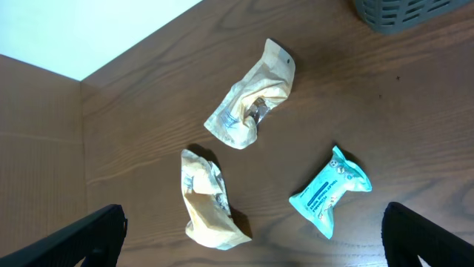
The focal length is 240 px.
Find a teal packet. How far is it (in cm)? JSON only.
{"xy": [341, 177], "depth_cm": 35.6}
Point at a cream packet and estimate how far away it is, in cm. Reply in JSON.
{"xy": [257, 93], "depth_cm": 43.3}
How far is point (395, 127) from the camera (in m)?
0.376
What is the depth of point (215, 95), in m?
0.538
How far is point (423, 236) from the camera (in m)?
0.072
